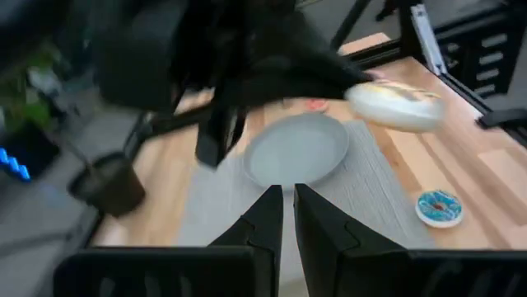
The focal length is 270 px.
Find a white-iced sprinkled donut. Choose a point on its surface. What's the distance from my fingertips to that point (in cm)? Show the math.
Where the fingertips would meet: pixel (290, 198), depth ≈ 11.0 cm
White-iced sprinkled donut: pixel (403, 107), depth ≈ 12.7 cm
Ahead = object depth − fingertip depth = 12.7 − 11.0 = 1.7 cm
Right of the fingertips ≈ 5.6 cm
Down from the fingertips ≈ -4.0 cm
Distance = √(ahead² + right² + down²) = √(1.7² + 5.6² + (-4.0)²) = 7.1 cm
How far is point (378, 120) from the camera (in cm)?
13.7
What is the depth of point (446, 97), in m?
0.49
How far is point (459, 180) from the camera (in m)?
0.35
